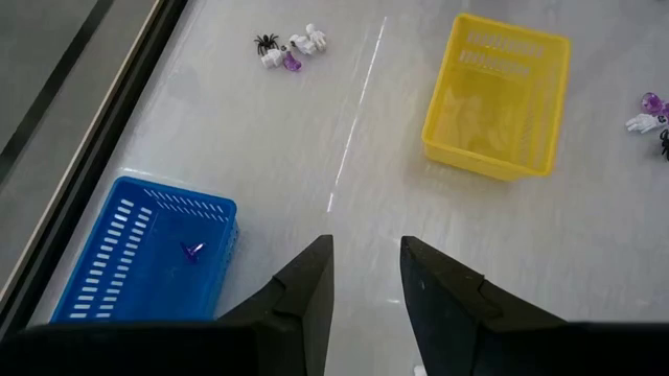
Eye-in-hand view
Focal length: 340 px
Which direction and how far sideways to align the fingertips with the blue basket @ (138, 280)?
Options: 19.9 cm right | 19.9 cm left
Answer: 19.9 cm left
How far does the hand have to reach forward to get level with the blue basket @ (138, 280)?
Options: 9.7 cm | 17.3 cm | 5.5 cm
Answer: 17.3 cm
Camera distance of the black toy spider @ (266, 42)?
Options: 39.9 cm | 61.0 cm | 143.1 cm | 93.5 cm
Answer: 39.9 cm
